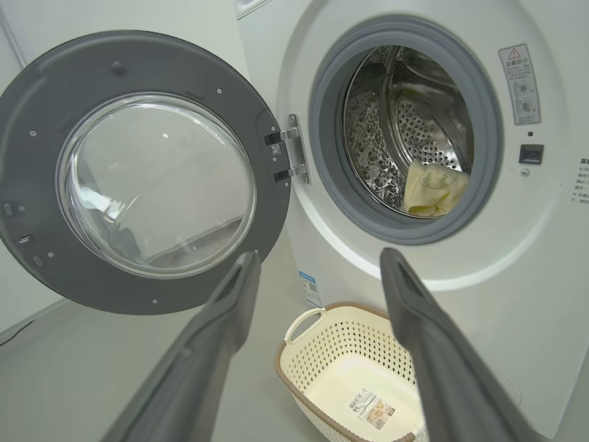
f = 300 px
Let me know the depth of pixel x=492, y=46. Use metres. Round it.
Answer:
0.28 metres
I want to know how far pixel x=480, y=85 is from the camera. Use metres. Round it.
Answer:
0.31 metres
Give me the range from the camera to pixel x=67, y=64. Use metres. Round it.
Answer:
0.40 metres
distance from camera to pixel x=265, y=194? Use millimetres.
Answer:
569 millimetres
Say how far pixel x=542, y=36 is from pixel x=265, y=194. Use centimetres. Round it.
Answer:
44 centimetres
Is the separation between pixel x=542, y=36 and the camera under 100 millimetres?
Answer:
no
